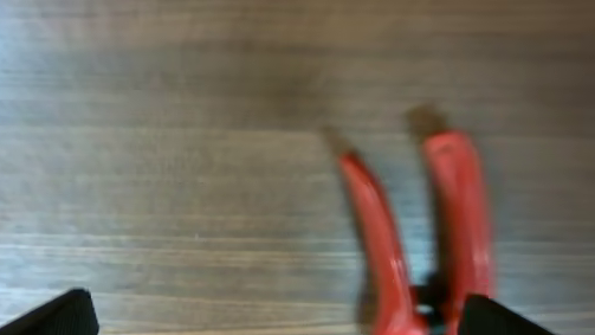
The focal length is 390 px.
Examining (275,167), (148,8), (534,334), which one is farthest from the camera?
(275,167)

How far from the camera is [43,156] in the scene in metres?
0.14

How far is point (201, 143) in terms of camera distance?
0.14 metres

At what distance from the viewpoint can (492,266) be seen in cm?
16.8

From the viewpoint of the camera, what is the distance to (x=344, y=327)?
0.561ft

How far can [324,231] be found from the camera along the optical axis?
156 mm

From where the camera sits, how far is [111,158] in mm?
138

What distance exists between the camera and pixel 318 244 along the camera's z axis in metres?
0.16

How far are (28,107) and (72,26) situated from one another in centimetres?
3.3

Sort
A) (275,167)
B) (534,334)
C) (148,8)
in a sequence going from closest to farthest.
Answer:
1. (534,334)
2. (148,8)
3. (275,167)

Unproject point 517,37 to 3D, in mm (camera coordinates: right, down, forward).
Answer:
(78, -46, 140)

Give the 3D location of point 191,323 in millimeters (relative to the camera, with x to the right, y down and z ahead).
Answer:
(-46, 68, 163)

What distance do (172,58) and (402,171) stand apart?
0.10 meters

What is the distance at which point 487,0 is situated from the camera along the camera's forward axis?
135 millimetres

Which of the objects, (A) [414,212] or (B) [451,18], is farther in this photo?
(A) [414,212]

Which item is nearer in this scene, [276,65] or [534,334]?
[534,334]

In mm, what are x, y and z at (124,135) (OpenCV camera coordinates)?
(-63, -12, 136)

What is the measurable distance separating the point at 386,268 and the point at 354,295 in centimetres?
2.6

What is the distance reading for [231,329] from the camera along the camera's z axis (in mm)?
166

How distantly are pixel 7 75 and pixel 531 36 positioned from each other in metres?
0.18

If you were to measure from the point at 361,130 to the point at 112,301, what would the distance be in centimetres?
12.3

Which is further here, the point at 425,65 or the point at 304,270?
the point at 304,270
